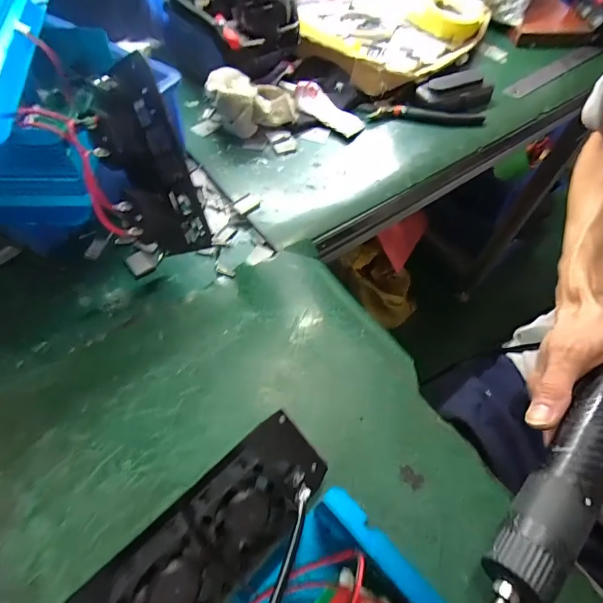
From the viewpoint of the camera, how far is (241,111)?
38.6 cm

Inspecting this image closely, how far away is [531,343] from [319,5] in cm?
53.5

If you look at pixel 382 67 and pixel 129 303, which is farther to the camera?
pixel 382 67

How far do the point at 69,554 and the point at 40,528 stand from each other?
24 mm

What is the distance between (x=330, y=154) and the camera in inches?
16.55

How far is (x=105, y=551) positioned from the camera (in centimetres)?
20.7

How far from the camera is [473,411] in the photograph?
40.3cm

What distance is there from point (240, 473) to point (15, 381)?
0.185m

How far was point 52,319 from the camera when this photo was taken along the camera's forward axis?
0.944 ft

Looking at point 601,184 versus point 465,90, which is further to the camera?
point 465,90

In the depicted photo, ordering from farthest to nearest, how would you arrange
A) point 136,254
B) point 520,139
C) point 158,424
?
point 520,139, point 136,254, point 158,424

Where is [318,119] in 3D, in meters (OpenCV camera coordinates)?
(0.020, -0.213, 0.438)

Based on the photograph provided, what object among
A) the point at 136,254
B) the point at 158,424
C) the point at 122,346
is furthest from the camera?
the point at 136,254

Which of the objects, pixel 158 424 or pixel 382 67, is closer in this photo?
pixel 158 424

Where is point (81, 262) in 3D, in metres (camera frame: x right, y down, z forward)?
(-0.186, -0.033, 0.316)

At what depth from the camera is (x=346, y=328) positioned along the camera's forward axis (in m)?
0.300

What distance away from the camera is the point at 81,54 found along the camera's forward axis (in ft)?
0.956

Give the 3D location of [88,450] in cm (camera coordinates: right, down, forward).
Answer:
(-13.6, 9.5, 23.9)

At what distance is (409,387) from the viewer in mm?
278

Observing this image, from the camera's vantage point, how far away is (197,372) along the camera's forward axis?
0.272 metres

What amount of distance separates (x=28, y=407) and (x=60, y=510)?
0.245 ft

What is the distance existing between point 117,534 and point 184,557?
0.222 ft

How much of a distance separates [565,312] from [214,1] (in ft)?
1.682
